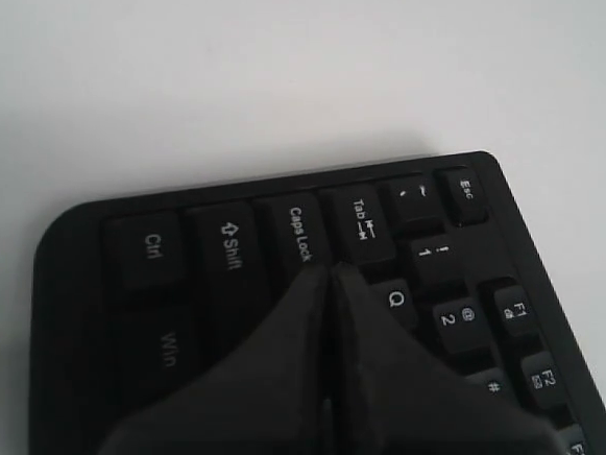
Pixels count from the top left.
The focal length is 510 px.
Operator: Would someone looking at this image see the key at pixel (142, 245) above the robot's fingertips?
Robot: yes
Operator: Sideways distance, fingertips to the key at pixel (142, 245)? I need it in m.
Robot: 0.045 metres to the left
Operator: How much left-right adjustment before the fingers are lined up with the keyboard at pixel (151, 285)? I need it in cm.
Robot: 4.2 centimetres to the left
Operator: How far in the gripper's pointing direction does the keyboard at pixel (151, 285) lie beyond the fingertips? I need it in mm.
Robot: 6 millimetres
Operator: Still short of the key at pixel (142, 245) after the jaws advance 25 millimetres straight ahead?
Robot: no
